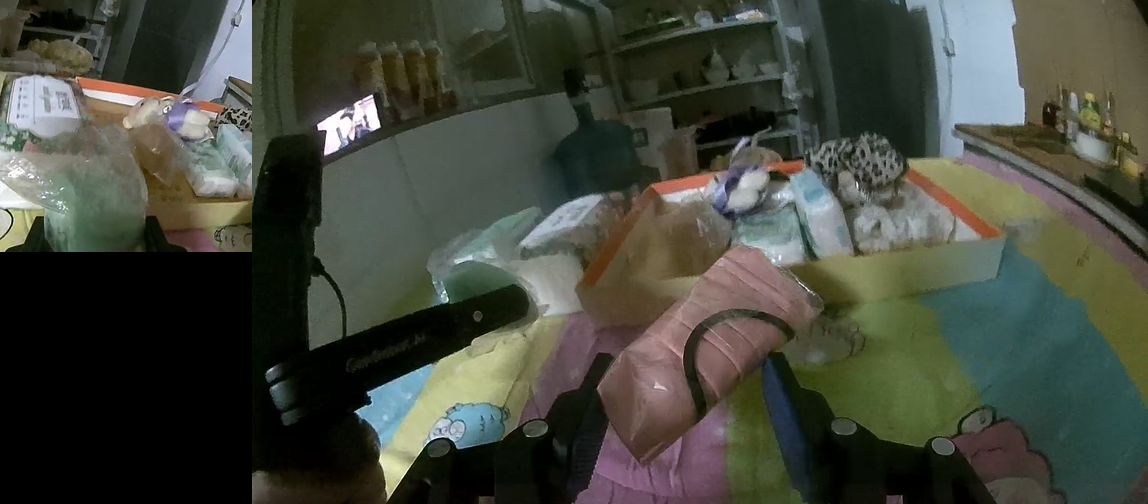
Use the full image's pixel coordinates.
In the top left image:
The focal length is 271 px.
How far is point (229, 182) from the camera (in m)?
0.254
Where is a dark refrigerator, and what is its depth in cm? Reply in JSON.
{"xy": [170, 14], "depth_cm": 175.7}
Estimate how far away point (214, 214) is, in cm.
21.2
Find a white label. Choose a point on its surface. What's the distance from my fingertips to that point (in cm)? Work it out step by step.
Where the fingertips would meet: at (97, 224), depth ≈ 13.1 cm
White label: at (39, 115), depth ≈ 20.0 cm
Ahead = object depth - fingertip depth = 20.0 - 13.1 = 6.9 cm
Right of the fingertips ≈ -4.4 cm
Down from the fingertips ≈ -6.4 cm
Distance = √(ahead² + right² + down²) = √(6.9² + (-4.4)² + (-6.4)²) = 10.4 cm
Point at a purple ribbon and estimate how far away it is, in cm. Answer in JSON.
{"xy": [170, 115], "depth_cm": 29.2}
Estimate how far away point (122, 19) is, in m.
2.008
